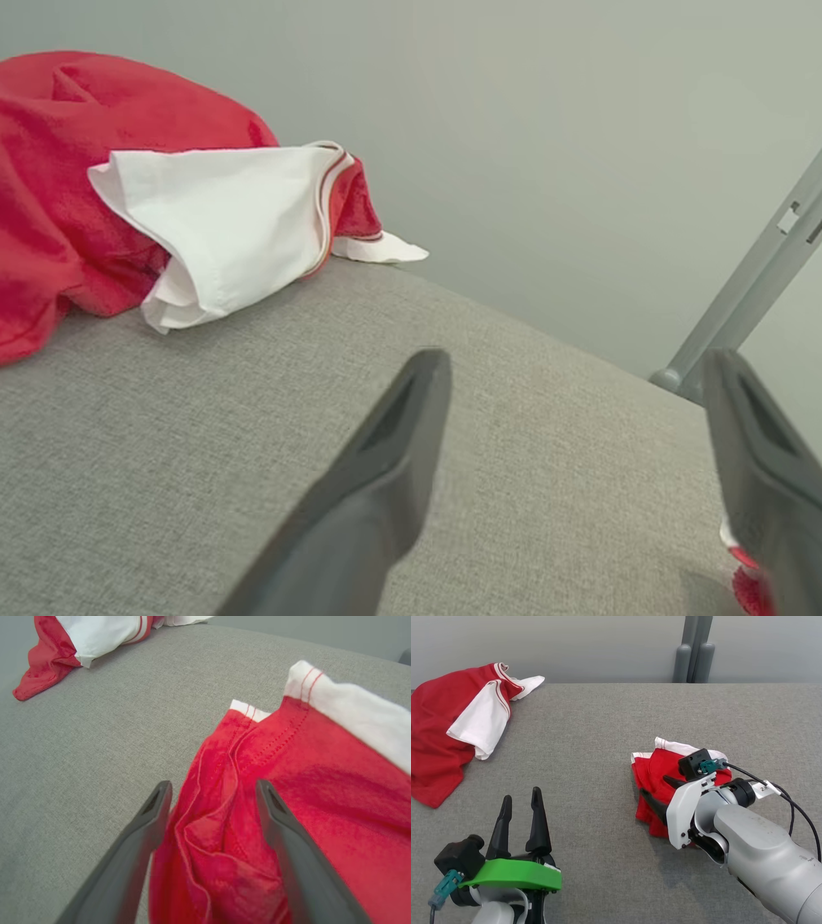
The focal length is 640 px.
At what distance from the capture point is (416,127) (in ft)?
2.367

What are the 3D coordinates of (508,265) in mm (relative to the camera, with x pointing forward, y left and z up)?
(769, -119, 54)

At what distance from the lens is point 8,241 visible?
28.8 cm

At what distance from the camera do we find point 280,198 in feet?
1.137

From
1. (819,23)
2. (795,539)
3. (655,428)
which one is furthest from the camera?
(819,23)

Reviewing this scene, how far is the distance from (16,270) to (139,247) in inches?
2.01

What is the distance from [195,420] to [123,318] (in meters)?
0.067

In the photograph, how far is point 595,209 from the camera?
2.338 feet

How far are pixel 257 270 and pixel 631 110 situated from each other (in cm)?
48.9

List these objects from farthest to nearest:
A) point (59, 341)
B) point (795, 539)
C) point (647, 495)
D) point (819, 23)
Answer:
point (819, 23) → point (647, 495) → point (59, 341) → point (795, 539)

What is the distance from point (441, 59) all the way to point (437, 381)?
2.114ft

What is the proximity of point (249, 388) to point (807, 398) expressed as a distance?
0.758m

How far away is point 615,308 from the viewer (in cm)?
76.1

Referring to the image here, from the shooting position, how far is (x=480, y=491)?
0.966 ft

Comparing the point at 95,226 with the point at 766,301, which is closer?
the point at 95,226

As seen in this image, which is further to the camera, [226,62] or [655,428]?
[226,62]

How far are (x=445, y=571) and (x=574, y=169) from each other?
1.785 feet

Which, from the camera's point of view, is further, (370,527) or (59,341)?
(59,341)

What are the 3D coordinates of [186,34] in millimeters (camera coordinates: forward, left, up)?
(737, 227, 286)

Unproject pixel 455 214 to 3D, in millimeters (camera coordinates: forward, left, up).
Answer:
(757, -54, 111)

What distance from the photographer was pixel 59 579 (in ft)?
0.706

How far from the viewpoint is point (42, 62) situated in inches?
14.56

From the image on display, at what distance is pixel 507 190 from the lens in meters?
0.729
